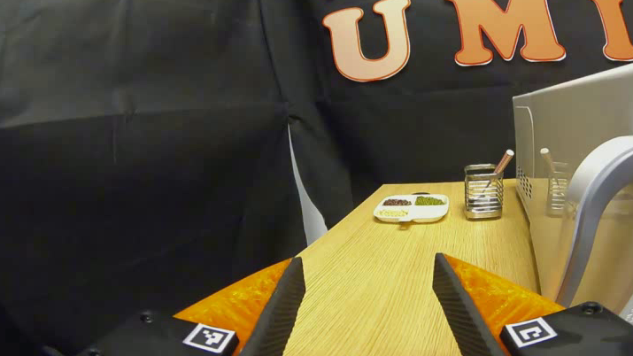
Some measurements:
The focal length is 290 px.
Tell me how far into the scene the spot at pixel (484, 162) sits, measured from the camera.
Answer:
around 77.6 cm
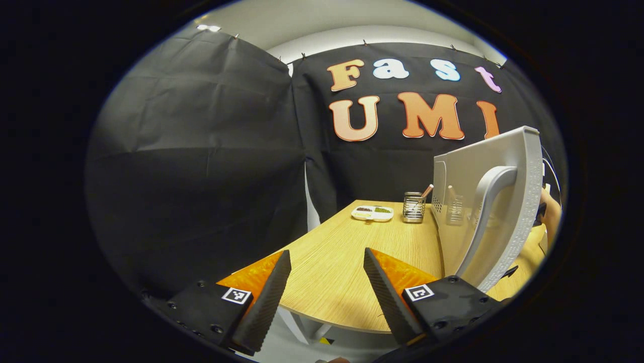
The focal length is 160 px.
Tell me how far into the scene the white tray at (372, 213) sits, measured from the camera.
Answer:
around 62.1 cm
